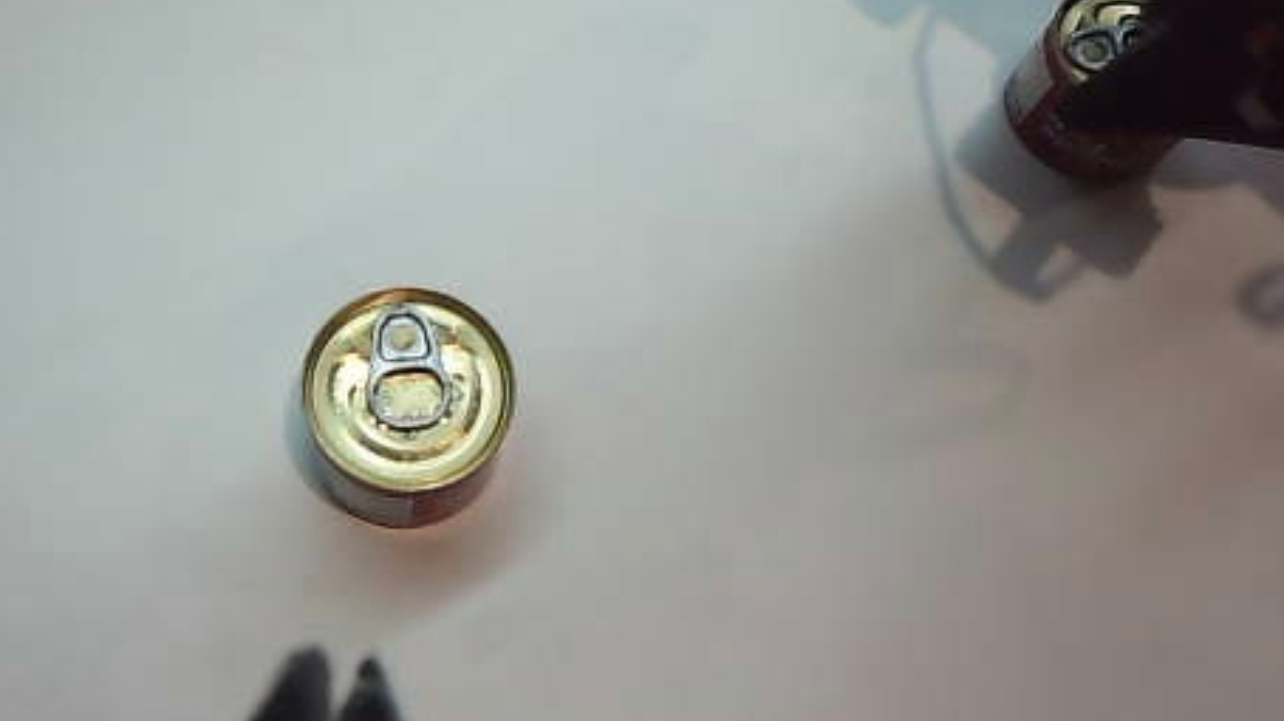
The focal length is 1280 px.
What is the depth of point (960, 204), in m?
0.402
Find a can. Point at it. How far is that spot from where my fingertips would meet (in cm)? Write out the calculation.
Where the fingertips would meet: pixel (336, 707), depth ≈ 9.5 cm
Can: pixel (403, 374), depth ≈ 28.9 cm
Forward = object depth - fingertip depth = 28.9 - 9.5 = 19.4 cm
Right of the fingertips ≈ -0.4 cm
Down from the fingertips ≈ 0.3 cm
Straight-line distance = sqrt(forward^2 + right^2 + down^2) = sqrt(19.4^2 + (-0.4)^2 + 0.3^2) = 19.4 cm
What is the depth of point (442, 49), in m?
0.418
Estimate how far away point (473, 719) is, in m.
0.321
